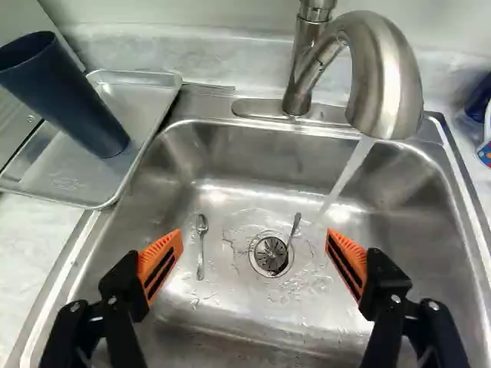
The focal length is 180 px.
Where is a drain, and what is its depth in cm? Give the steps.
Location: (270, 256)
Opposite edges: (249, 255), (292, 255)
Apparent size = 292 - 249 = 43 px
Real size ≈ 10.8 cm
Distance from the camera = focal length · real size / apparent size = 180 · 10.8 / 43 = 45.2 cm
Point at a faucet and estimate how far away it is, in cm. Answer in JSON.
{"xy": [384, 109], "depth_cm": 12.6}
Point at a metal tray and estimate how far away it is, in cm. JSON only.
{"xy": [51, 169], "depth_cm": 31.3}
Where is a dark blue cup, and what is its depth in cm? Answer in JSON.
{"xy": [58, 90], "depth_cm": 21.6}
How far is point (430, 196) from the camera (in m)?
0.319
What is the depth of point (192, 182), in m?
0.489
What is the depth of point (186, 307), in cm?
40.3
